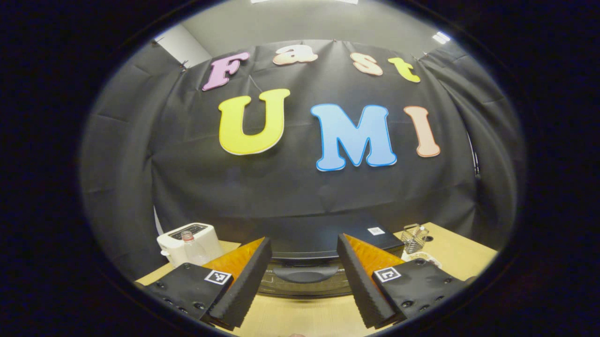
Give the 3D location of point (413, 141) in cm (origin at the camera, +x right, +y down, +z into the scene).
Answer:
(55.0, -16.7, 56.5)

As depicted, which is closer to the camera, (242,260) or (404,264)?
(404,264)

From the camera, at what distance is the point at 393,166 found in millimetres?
559

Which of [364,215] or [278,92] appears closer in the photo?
[364,215]

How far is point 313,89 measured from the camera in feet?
2.00

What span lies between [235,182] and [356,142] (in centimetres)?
54.2

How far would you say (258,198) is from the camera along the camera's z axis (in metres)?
0.58

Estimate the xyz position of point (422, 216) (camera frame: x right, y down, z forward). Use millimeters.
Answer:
(594, 253, 517)

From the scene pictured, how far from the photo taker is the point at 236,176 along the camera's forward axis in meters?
0.59

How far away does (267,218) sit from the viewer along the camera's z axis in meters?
0.57

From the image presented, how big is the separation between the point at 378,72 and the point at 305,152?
725mm

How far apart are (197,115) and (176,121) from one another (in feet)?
0.57

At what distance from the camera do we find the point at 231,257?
9.4 cm

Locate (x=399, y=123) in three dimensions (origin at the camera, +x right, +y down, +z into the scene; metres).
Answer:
(0.482, -0.264, 0.576)

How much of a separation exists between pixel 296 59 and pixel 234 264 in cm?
96.4

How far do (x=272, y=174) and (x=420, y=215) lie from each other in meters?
0.73

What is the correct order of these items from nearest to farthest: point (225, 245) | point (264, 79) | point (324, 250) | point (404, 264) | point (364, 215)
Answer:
1. point (404, 264)
2. point (324, 250)
3. point (364, 215)
4. point (225, 245)
5. point (264, 79)

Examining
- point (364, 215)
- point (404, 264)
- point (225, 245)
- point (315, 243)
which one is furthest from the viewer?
point (225, 245)

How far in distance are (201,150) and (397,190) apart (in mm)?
914

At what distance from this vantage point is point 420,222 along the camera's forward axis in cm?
51.5

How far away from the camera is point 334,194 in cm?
56.7

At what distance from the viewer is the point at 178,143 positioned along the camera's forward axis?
1.956ft

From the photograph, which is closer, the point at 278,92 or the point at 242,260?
the point at 242,260
